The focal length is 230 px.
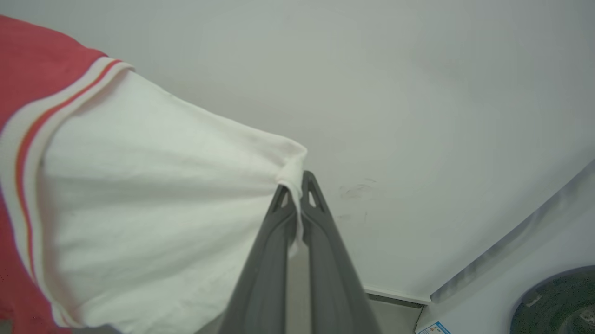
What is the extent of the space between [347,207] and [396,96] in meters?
0.318

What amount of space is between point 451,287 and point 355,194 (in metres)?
0.567

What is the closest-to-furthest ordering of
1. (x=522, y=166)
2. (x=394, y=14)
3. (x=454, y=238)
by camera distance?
(x=394, y=14)
(x=522, y=166)
(x=454, y=238)

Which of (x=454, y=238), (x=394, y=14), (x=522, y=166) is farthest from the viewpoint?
(x=454, y=238)

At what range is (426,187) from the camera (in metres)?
0.603

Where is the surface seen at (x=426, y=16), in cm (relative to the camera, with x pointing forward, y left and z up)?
(40.4, -23.6, 27.1)

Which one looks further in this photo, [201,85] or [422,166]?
[422,166]

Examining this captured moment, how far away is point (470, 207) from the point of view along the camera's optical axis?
0.638 m

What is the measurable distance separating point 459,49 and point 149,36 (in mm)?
598

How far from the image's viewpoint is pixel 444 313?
77.1 cm

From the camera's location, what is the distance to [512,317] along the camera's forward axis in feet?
1.834

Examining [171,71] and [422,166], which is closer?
[171,71]

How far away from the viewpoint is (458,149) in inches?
21.39

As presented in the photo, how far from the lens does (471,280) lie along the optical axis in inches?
28.88

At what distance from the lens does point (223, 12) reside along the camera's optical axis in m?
0.405

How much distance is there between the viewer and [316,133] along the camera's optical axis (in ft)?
1.723

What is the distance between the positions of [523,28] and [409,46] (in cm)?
21.5

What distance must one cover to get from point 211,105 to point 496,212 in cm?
83.1

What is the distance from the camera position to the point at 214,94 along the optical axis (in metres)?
0.481

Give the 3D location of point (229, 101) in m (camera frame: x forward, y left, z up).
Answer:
(0.488, 0.146, 0.137)

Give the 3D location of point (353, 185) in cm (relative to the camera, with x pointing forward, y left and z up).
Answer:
(60.1, -14.8, -5.5)

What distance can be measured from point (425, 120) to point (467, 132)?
0.370 ft
